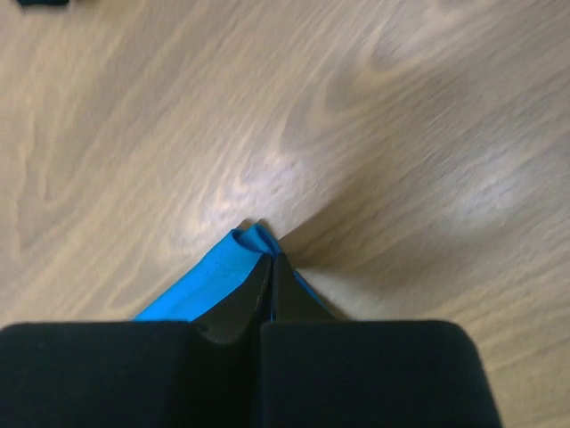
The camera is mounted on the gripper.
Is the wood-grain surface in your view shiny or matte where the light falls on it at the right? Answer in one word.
Shiny
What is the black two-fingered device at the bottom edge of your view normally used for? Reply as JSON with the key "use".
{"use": "gripping and holding objects"}
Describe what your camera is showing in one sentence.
Black gripper fingers are at the bottom of the view, with a piece of bright blue, fabric-like material at their tips, above a wood-grain surface, and part of a dark object shows at the top left.
Which one is closer to the lens, point (358, 201) or the point located at (208, 276), in this image?
point (358, 201)
Give me the depth of point (12, 155).
18 centimeters
What's the distance to point (223, 331) from the camera position?
7 centimeters
